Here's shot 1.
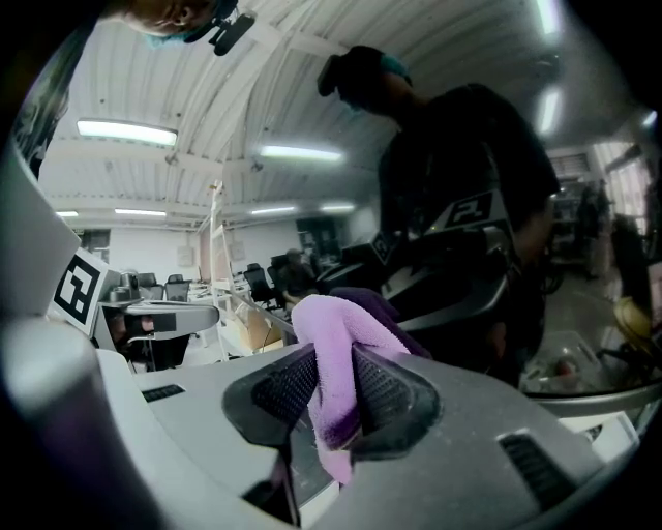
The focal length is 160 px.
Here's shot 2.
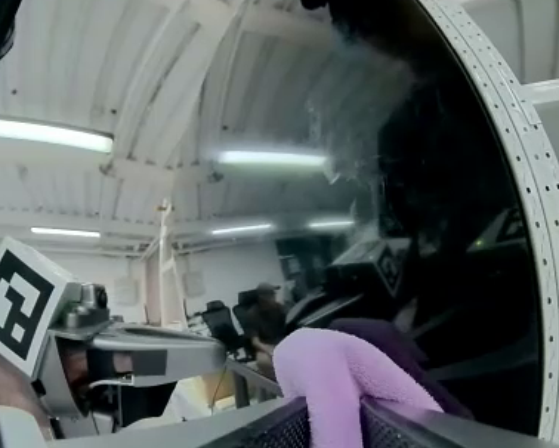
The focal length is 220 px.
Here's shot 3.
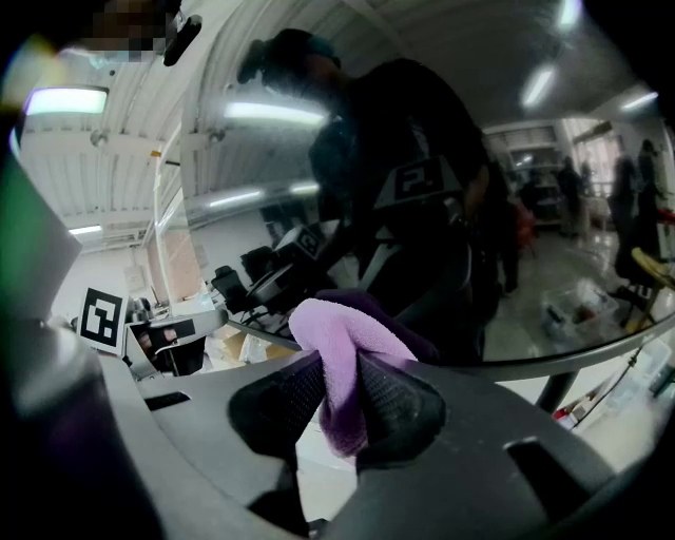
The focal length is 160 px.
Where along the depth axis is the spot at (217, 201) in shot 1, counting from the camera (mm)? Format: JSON {"result_mm": 1327}
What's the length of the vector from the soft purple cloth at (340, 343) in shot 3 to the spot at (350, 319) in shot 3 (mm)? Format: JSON {"result_mm": 18}
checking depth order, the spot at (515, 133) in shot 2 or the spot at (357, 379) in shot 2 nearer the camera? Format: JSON {"result": "spot at (357, 379) in shot 2"}
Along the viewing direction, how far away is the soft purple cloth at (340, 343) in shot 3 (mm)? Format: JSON {"result_mm": 99}
